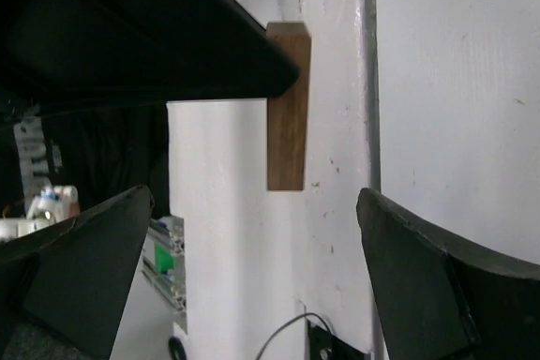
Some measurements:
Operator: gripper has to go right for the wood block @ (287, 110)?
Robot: yep
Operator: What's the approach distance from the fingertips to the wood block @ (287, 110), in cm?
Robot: 1.0 cm
